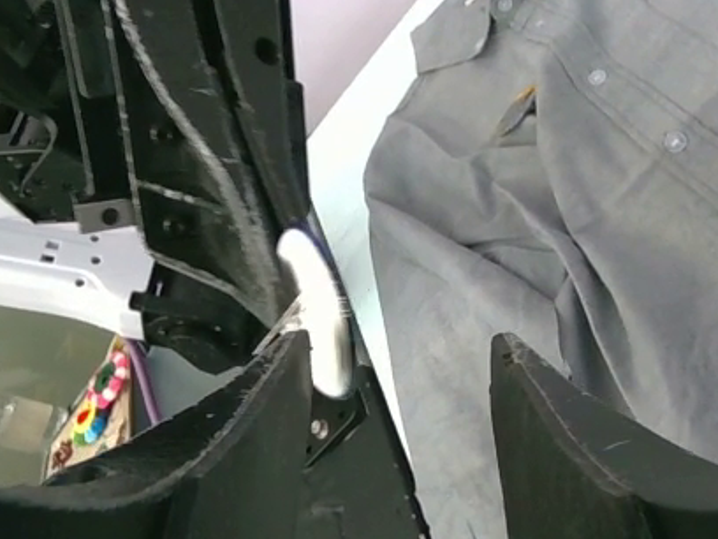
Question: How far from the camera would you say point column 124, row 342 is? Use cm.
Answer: Looks like 87.2 centimetres.

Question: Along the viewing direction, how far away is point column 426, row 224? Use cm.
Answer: Close to 47.3 centimetres.

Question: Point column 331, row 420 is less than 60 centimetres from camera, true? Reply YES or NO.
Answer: YES

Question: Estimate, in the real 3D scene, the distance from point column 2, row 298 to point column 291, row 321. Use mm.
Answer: That's roughly 368 millimetres.

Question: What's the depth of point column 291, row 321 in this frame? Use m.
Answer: Estimated at 0.168 metres.

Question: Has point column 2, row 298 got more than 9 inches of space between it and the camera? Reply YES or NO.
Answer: YES

